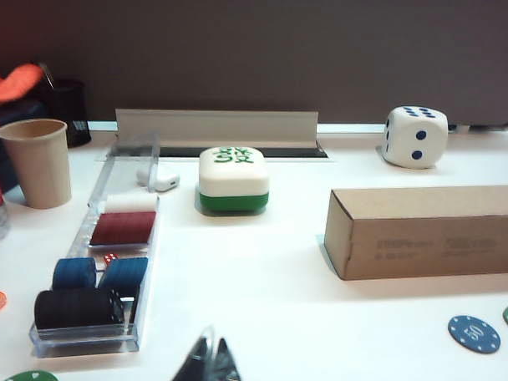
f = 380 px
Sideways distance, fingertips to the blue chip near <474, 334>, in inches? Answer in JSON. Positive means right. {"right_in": 7.5}
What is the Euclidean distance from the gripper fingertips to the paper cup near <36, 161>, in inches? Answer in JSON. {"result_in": 16.5}
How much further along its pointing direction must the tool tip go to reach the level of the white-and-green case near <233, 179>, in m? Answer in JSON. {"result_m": 0.335}
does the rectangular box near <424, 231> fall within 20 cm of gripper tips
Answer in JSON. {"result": false}
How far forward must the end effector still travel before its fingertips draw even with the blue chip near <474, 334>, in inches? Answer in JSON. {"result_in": 6.1}
